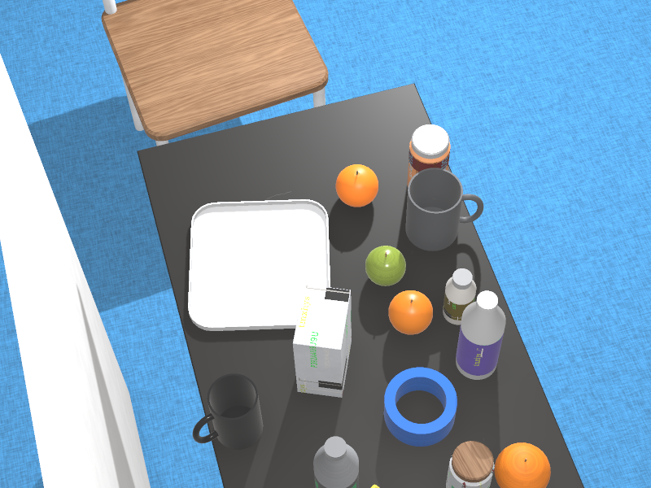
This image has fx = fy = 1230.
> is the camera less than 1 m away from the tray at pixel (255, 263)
no
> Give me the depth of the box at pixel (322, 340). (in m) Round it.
1.8 m
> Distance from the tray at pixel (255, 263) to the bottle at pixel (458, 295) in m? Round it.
0.3 m
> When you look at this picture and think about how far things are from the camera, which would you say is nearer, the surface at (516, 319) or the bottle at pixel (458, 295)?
the bottle at pixel (458, 295)
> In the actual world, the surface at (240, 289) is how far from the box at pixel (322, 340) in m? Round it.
0.3 m
